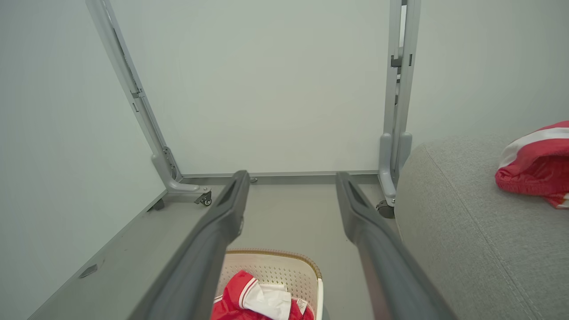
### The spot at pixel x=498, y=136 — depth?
0.419 m

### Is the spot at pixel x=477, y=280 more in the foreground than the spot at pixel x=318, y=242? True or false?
true

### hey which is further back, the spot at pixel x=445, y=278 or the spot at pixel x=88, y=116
the spot at pixel x=88, y=116

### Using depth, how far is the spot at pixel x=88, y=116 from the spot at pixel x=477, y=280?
0.977 m

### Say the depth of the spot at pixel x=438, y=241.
0.334 m

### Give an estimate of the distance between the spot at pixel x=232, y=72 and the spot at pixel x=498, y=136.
0.772 m

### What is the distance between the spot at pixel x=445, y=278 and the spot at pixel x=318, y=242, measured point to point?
0.424 m

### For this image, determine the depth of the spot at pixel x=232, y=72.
0.794 m

